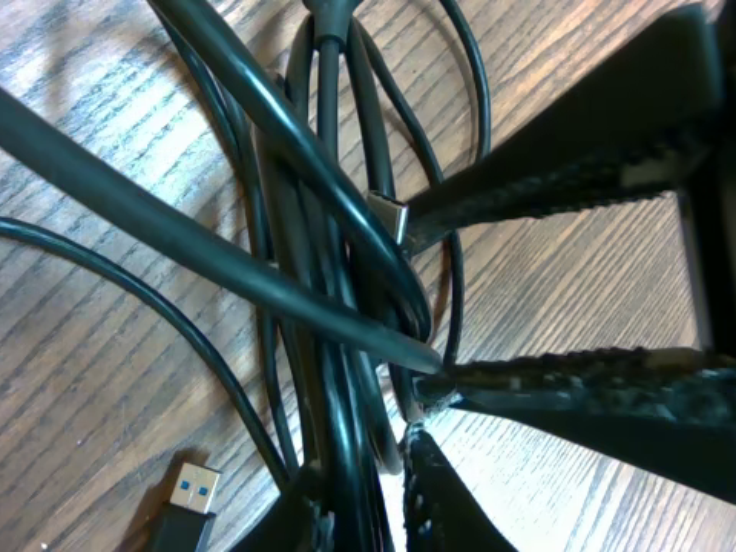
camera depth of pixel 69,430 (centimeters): 14
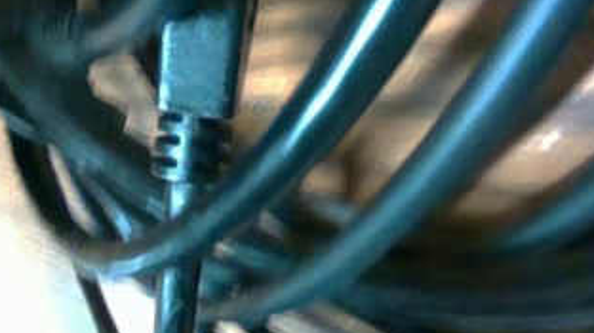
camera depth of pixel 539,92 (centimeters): 7
